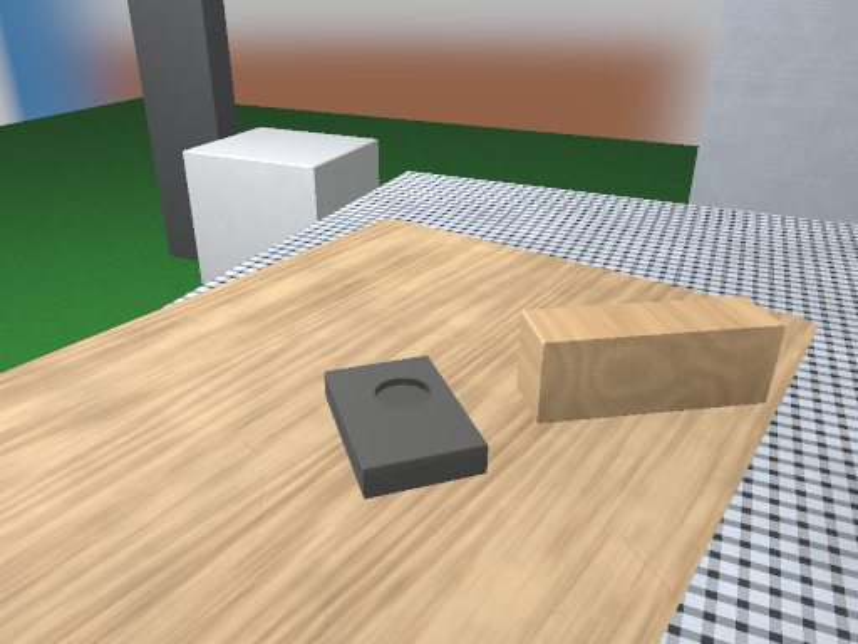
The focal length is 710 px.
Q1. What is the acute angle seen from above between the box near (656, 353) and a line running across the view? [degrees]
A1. 9

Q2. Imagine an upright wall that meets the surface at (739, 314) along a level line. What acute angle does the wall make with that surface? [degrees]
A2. 90

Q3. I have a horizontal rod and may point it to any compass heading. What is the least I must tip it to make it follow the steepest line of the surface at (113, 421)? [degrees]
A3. 0

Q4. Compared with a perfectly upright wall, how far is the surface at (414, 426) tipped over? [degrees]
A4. 90

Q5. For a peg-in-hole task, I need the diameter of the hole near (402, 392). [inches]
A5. 1.2

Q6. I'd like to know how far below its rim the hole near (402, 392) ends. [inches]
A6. 0.2

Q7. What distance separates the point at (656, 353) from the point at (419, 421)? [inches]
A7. 5.3

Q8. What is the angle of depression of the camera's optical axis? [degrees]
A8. 27

